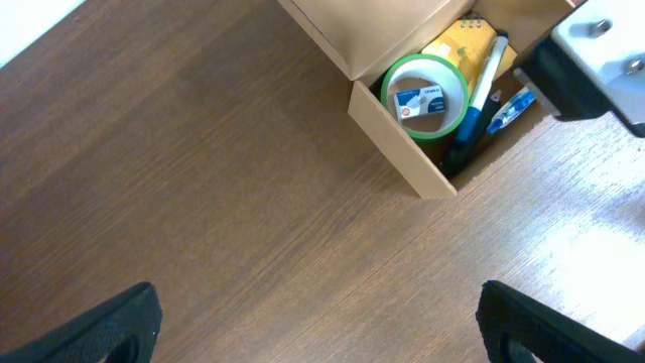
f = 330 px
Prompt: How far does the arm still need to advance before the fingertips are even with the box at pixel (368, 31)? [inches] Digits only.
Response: 9.7

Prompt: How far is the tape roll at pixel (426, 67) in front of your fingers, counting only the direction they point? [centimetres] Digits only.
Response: 30.3

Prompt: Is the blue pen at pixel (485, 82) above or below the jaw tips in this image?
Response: above

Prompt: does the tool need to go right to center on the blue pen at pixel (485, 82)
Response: yes

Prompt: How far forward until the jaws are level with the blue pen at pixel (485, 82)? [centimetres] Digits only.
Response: 28.1

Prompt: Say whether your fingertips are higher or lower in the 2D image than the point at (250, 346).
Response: higher

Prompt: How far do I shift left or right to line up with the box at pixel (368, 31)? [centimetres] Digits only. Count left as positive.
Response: -4.0

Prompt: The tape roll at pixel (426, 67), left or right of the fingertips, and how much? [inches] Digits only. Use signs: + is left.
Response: -4.4

